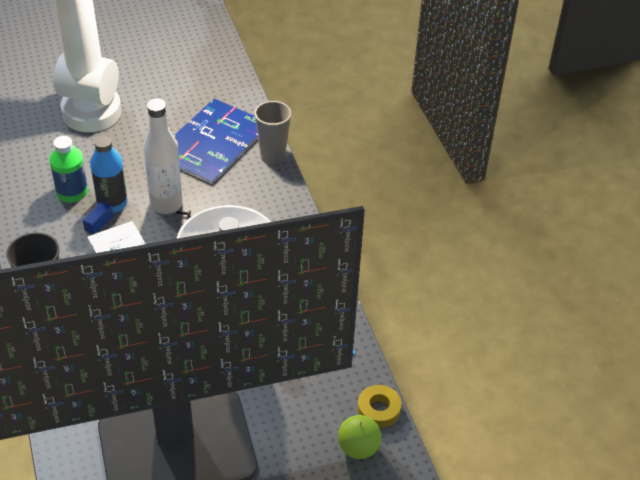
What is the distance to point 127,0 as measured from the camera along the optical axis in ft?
8.015

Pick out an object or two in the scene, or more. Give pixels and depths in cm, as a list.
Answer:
- bottle (108, 175): 192.1 cm

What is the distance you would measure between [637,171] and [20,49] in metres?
1.984

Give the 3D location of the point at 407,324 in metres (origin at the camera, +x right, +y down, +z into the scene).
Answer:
(0.238, 0.230, 2.982)

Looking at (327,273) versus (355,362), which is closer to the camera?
(327,273)

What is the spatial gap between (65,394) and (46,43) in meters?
1.078

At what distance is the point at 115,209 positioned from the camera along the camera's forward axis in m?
1.983

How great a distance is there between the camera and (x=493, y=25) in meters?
2.937

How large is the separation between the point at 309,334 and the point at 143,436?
0.323 m

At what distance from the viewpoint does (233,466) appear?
1.621m

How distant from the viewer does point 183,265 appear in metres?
1.362

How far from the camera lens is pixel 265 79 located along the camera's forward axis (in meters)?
3.692

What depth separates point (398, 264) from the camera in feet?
10.276

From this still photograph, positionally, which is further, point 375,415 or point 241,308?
point 375,415

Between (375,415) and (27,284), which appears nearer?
(27,284)

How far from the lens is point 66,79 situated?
2.070 metres

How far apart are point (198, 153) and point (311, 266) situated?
0.722 metres

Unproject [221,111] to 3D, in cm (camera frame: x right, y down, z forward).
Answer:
(-19.5, -25.5, 217.4)
